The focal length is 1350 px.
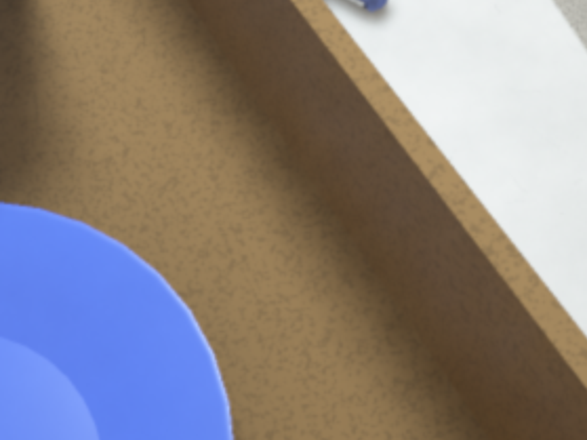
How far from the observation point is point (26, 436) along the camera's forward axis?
492 millimetres

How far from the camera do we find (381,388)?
1.622ft

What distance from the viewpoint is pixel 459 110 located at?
0.560 metres

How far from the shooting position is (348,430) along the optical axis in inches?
19.17

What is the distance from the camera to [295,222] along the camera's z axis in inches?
21.07

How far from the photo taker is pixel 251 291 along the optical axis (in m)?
0.520

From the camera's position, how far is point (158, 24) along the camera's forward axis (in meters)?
0.597

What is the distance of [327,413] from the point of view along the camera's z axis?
0.491m
